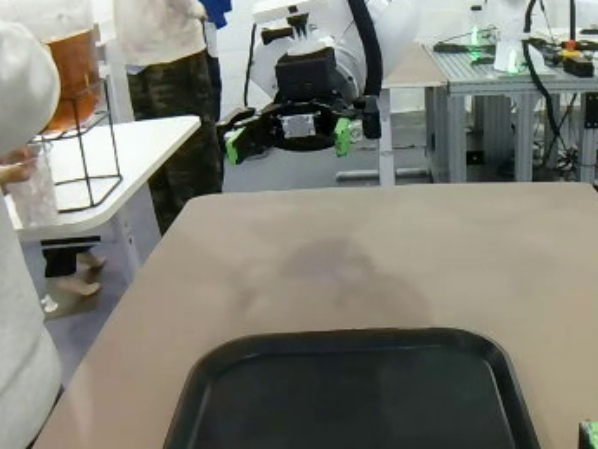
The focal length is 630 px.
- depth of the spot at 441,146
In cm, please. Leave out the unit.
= 268.7
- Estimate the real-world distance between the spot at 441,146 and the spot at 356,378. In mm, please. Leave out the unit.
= 2304
